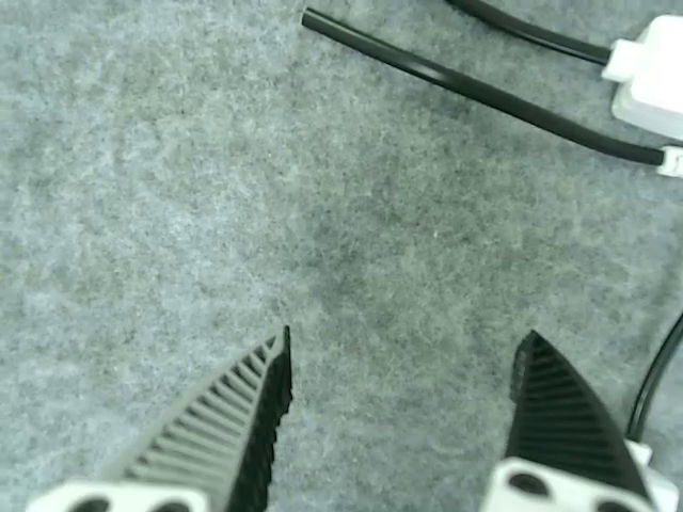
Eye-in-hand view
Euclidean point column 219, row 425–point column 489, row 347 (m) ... 0.10
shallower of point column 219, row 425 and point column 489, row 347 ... point column 219, row 425
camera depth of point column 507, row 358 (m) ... 0.16
